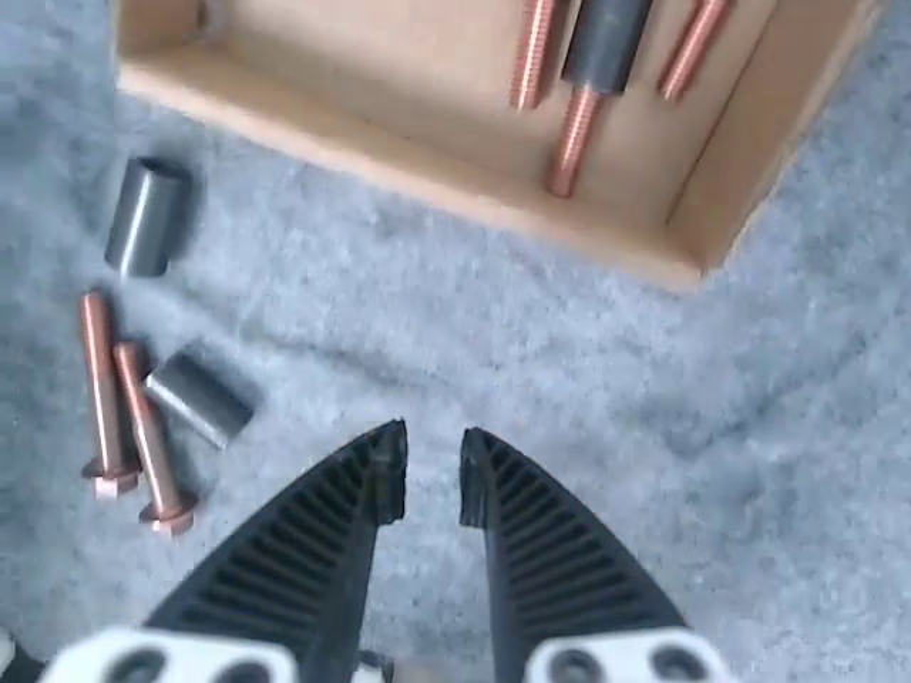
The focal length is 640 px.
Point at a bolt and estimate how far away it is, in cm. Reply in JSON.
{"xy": [111, 470], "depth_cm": 22.7}
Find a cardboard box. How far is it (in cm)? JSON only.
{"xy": [385, 91], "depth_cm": 18.9}
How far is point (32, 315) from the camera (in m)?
0.216
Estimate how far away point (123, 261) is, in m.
0.197
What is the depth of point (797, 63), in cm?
15.9
